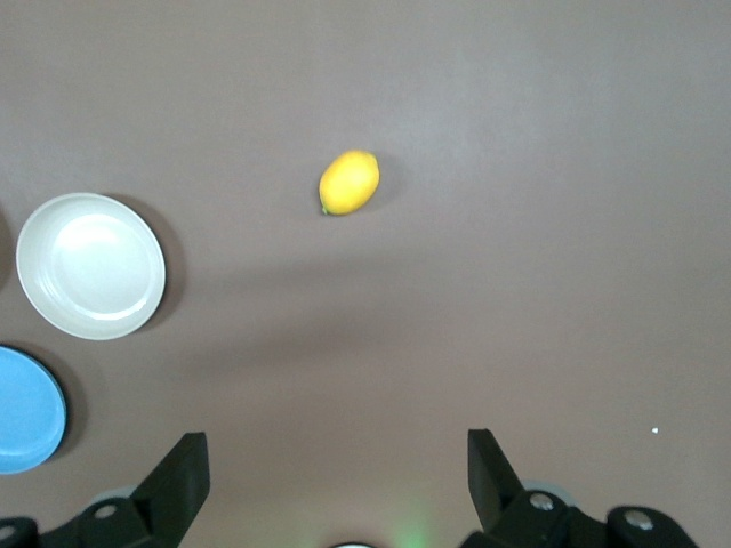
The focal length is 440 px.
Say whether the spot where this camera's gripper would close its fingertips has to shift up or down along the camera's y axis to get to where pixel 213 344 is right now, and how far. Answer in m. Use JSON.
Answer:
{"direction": "down", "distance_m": 0.037}

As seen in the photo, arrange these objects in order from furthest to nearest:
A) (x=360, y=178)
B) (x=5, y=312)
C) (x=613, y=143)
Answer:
(x=5, y=312), (x=613, y=143), (x=360, y=178)

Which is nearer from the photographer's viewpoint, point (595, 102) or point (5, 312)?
point (595, 102)

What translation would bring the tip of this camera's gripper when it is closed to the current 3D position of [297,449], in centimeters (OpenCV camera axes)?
(-9.3, 19.6, 48.6)

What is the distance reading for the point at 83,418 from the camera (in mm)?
645

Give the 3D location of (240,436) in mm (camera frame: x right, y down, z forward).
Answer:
(-188, 237, 647)

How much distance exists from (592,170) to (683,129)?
123 mm

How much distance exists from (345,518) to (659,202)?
63.4 cm

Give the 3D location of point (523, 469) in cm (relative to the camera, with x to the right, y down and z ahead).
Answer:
(23.0, 28.8, 65.0)

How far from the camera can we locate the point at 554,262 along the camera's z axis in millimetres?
592

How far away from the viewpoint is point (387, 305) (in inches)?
23.89

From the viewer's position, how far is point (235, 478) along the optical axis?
660mm

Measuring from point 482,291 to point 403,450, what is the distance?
10.26 inches

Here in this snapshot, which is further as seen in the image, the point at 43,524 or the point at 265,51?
the point at 43,524

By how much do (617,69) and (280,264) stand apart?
1.627 ft

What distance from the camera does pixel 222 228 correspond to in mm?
591

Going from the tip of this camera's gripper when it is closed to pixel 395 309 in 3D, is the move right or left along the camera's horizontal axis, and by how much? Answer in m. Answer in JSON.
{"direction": "right", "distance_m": 0.048}

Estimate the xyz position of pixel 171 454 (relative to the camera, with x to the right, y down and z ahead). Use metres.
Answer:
(-0.058, 0.053, 0.131)

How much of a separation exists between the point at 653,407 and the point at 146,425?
737mm

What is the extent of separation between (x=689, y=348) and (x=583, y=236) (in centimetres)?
22.6

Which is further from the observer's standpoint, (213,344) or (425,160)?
(213,344)

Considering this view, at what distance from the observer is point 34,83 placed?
1.835 feet

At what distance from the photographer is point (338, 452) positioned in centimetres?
64.9

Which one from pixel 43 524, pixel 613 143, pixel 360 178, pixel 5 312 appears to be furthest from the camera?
pixel 43 524

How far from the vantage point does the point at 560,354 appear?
61.6cm

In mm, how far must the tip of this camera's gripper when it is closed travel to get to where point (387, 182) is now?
452

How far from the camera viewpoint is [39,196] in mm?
585
